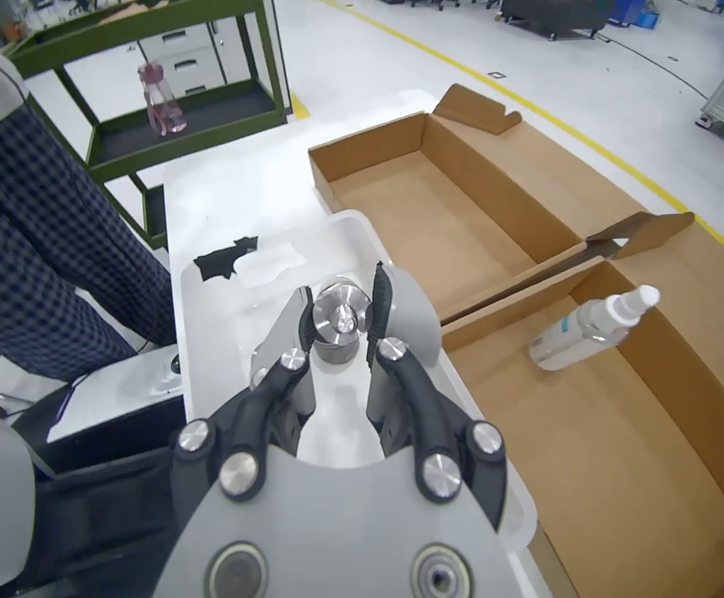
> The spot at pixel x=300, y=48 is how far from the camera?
Looks like 2.45 m.
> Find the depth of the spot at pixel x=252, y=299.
The depth is 0.34 m.
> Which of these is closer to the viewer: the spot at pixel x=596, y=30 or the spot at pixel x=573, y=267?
Going with the spot at pixel x=573, y=267.
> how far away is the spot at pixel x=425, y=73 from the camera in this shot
I'd say 2.04 m.
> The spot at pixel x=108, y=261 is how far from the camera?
0.62 m from the camera.
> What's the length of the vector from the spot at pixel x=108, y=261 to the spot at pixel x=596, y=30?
roughly 4.67 m
